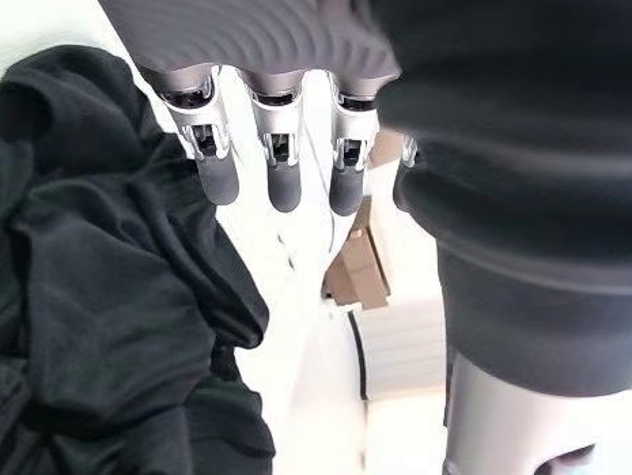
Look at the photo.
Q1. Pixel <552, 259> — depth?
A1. 0.071 m

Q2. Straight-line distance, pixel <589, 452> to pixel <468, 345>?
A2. 0.043 m

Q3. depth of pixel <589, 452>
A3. 0.100 m

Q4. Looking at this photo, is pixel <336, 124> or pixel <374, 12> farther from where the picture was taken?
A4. Pixel <336, 124>

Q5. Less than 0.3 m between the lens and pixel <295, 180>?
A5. Yes

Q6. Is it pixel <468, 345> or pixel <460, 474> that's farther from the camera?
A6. Pixel <460, 474>

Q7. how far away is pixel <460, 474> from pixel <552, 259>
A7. 0.079 m

